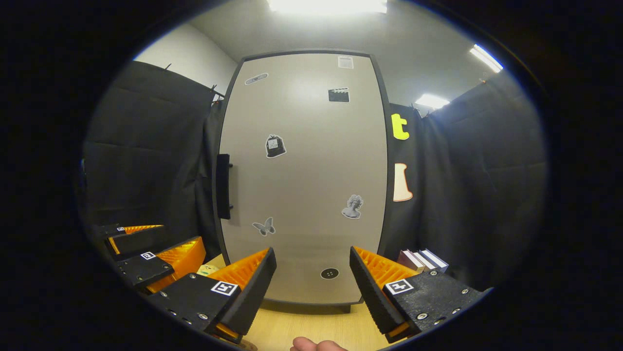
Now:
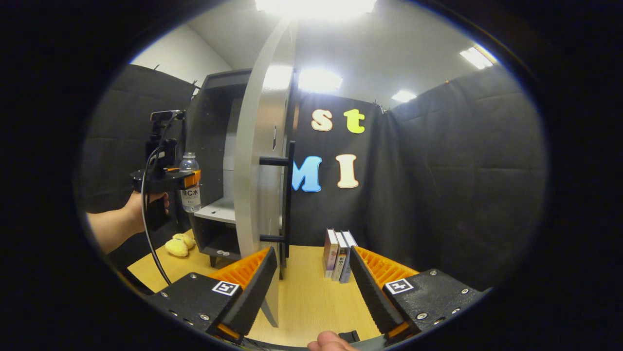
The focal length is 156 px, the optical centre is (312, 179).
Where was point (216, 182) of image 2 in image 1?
hidden
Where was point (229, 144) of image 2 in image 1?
hidden
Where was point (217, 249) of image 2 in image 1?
hidden
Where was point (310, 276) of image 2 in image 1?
hidden
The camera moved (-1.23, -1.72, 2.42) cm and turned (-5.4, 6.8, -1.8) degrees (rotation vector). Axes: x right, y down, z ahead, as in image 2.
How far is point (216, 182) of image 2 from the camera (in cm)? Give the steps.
Same point in image 1: hidden, so can't triangulate
Depth ≈ 55.6 cm
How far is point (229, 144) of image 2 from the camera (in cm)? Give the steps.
Same point in image 1: hidden, so can't triangulate
Depth ≈ 60.4 cm
